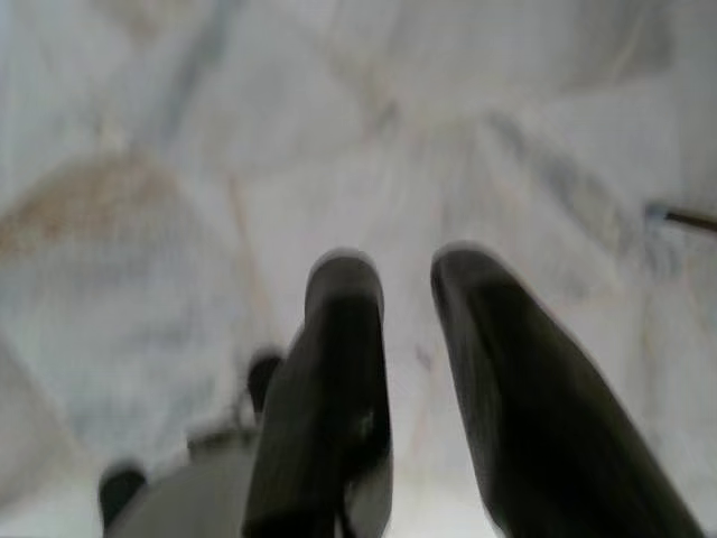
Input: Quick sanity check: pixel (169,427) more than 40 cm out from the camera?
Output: Yes
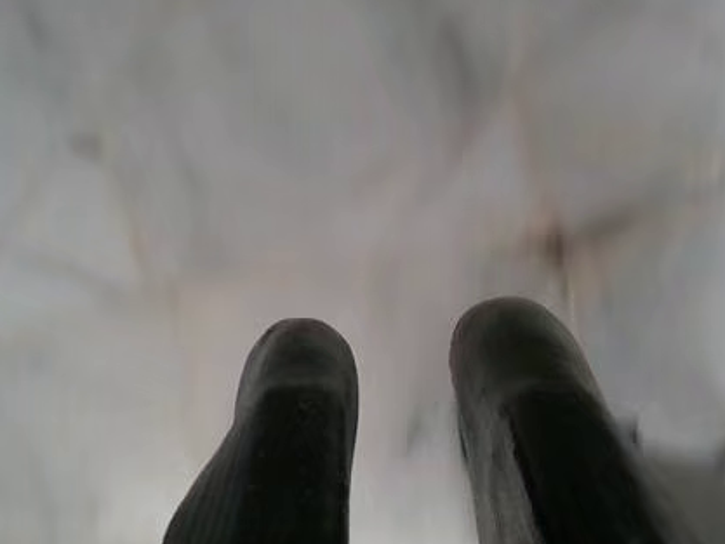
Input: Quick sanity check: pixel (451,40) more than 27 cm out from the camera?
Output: Yes
